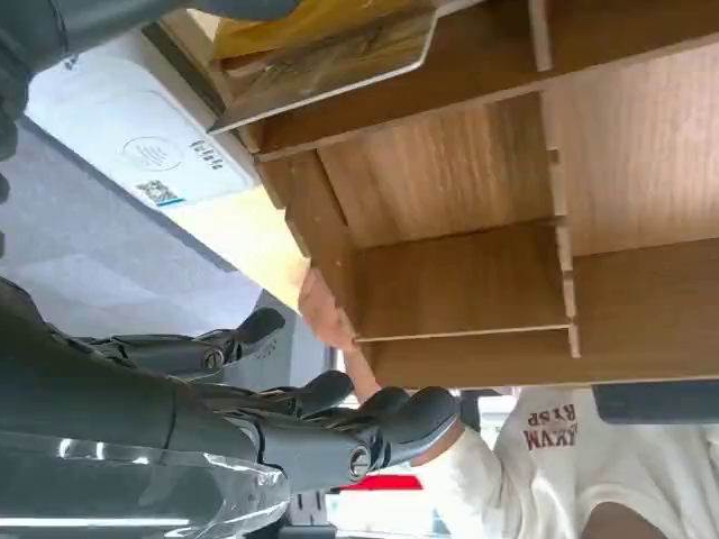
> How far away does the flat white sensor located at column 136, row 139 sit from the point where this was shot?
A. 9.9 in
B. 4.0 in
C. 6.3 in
A
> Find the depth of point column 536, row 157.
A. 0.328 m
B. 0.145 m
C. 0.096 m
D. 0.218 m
D
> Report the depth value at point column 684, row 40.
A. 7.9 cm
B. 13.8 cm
B
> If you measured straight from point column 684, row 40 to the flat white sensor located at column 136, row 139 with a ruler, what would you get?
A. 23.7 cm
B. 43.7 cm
A
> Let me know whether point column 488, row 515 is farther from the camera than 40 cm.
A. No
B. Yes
B
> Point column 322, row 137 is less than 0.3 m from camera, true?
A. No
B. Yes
B
